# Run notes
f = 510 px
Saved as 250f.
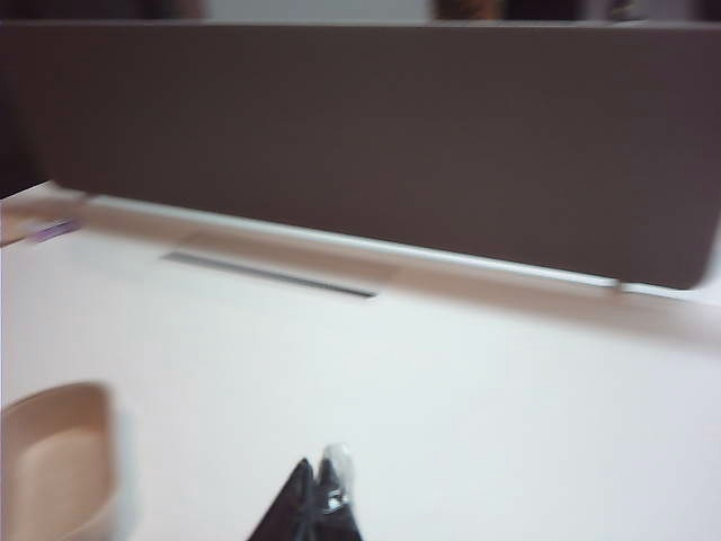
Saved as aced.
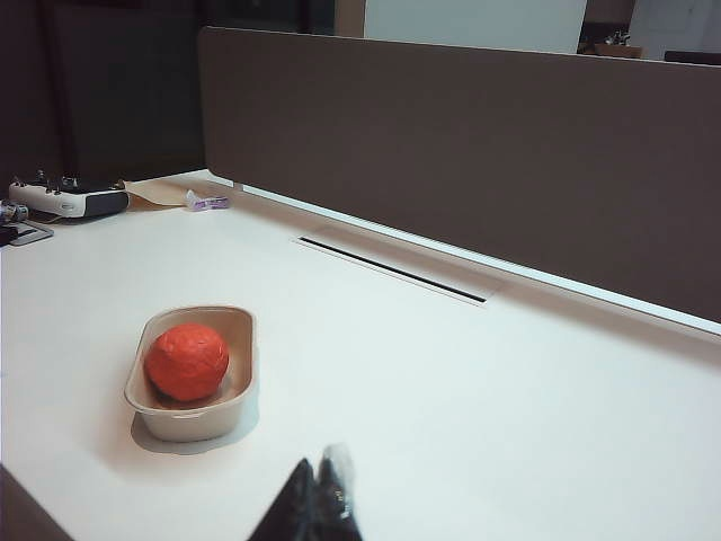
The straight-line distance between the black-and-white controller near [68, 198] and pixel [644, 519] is 96.7 centimeters.
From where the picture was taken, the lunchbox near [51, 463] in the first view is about 49.1 centimeters away.
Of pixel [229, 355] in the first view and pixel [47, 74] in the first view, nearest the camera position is pixel [229, 355] in the first view.
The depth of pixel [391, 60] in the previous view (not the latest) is 66.5 centimeters.
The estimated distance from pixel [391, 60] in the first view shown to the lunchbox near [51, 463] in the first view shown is 59.2 centimeters.
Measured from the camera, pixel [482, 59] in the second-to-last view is 62.5 centimeters away.
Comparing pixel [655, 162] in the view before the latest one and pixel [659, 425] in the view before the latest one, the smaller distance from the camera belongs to pixel [659, 425] in the view before the latest one.
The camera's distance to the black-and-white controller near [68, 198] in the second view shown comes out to 91.8 centimeters.
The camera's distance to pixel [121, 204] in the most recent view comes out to 100.3 centimeters.
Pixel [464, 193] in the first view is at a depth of 72.1 centimeters.
